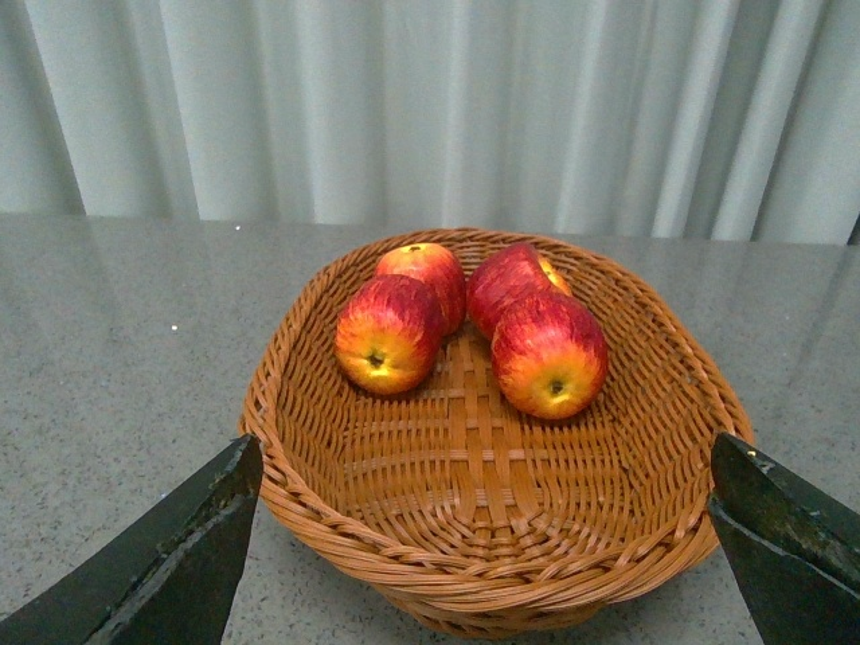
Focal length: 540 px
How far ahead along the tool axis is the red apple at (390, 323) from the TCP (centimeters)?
19 cm
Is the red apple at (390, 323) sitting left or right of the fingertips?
Left
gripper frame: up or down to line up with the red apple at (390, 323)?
Down
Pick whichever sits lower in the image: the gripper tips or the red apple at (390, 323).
The gripper tips
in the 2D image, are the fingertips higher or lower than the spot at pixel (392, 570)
Higher
